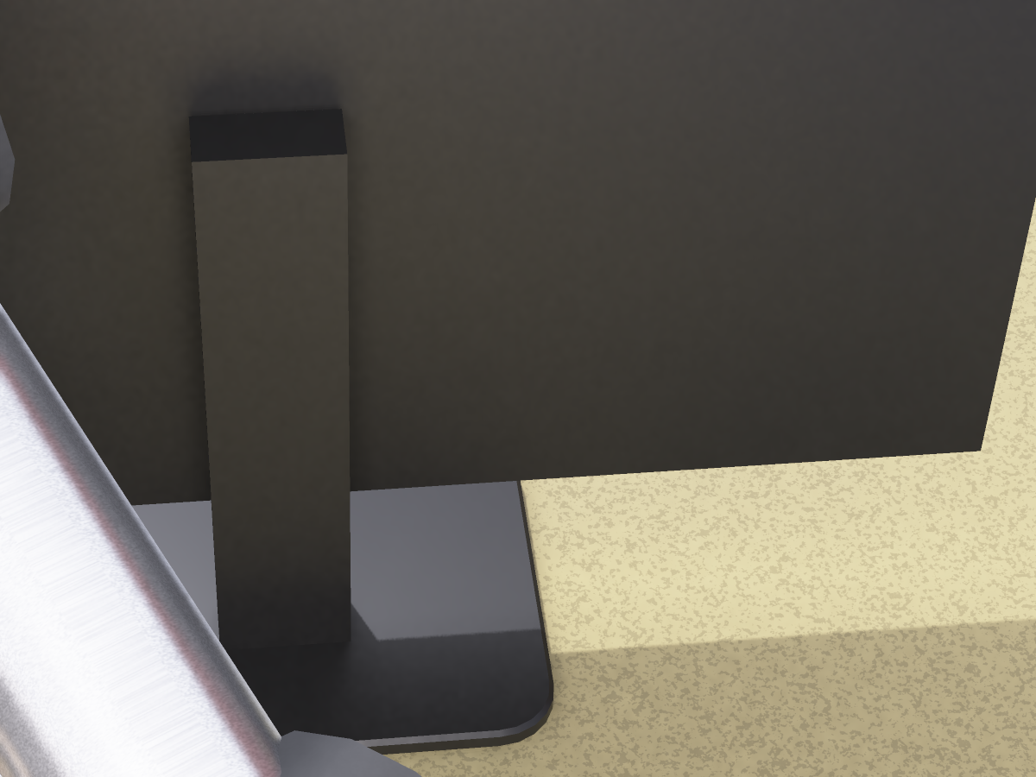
Query: what is distance of the spot at pixel <500, 717> to the camera
A rough figure will do.
Result: approximately 120 centimeters
Query: what is distance of the monitor located at <492, 289> to the camera
A rough figure will do.
Result: approximately 112 centimeters
Query: what is distance of the spot at pixel <615, 285> to the camera
A rough figure will do.
Result: approximately 113 centimeters
Query: what is distance of the spot at pixel <495, 405> to the camera
A rough figure will do.
Result: approximately 117 centimeters
Query: what is distance of the spot at pixel <713, 116> to the camera
A rough figure will do.
Result: approximately 107 centimeters
Query: what is distance of the spot at pixel <498, 572> to the camera
A rough figure will do.
Result: approximately 125 centimeters
